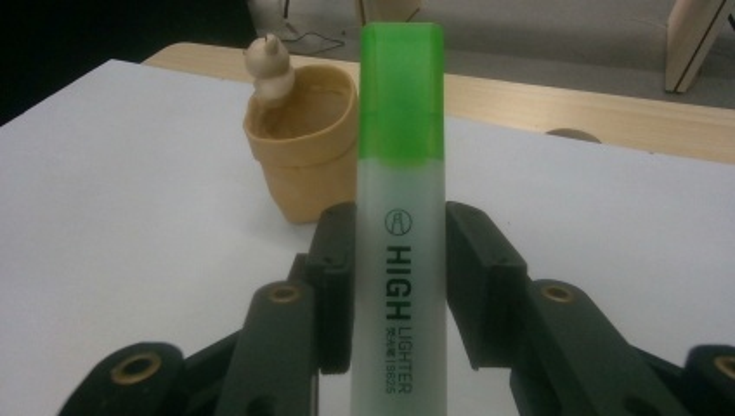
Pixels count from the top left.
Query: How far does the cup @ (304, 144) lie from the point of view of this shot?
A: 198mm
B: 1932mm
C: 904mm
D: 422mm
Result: A
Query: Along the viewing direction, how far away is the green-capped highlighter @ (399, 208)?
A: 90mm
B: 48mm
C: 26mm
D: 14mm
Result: A
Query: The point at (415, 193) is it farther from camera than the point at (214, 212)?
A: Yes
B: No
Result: B
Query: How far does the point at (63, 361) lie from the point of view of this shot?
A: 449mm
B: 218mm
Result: B
